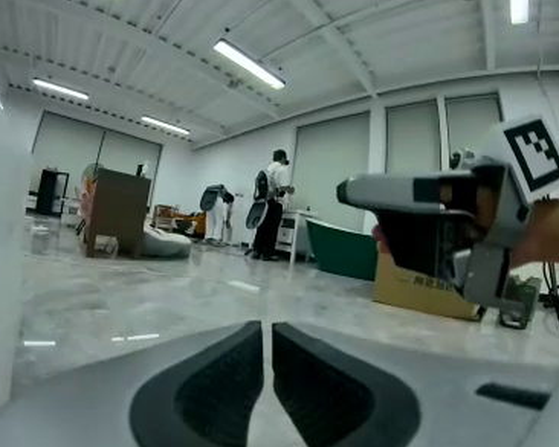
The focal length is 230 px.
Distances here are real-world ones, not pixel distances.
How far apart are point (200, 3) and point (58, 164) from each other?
17.434 feet

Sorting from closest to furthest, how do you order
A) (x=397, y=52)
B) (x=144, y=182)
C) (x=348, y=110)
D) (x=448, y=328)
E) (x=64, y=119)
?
(x=448, y=328) < (x=144, y=182) < (x=397, y=52) < (x=348, y=110) < (x=64, y=119)

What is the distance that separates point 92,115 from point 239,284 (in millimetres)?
6211

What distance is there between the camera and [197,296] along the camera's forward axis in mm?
1308

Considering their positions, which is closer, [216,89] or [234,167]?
[216,89]

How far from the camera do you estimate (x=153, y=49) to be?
2.536m

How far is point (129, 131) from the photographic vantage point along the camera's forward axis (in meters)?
5.214

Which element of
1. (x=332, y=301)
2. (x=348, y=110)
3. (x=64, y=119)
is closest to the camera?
(x=332, y=301)

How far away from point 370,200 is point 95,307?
3.801 feet

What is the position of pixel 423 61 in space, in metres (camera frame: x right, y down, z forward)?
(2.038, -2.222, 2.517)

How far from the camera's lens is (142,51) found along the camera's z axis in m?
2.811

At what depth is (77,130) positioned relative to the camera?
4.453 metres

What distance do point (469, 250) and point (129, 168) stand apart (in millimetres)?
6920

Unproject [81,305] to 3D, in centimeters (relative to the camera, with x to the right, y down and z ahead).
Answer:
(-86.1, 37.4, 79.1)

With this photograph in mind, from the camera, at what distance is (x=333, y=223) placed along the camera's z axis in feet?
12.495

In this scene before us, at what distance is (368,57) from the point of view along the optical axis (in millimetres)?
2705

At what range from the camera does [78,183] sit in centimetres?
476.1

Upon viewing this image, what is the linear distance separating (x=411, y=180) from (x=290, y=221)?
3.543m

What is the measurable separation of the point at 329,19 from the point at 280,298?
9.907ft

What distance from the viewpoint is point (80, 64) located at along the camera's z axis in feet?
9.563

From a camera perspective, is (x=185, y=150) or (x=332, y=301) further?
(x=185, y=150)

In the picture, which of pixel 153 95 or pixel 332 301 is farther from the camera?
pixel 153 95

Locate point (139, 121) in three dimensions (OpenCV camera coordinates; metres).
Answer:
(-3.725, -2.732, 5.236)
